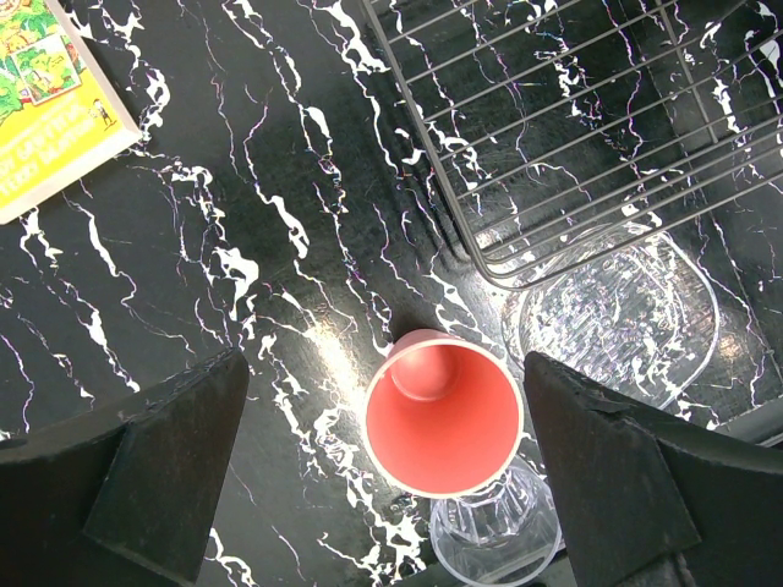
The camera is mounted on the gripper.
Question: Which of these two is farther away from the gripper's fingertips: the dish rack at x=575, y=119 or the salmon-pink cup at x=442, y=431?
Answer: dish rack

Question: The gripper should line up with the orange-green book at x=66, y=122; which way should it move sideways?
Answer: left

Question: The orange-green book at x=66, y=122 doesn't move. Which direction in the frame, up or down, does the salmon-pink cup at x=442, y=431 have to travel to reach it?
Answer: up

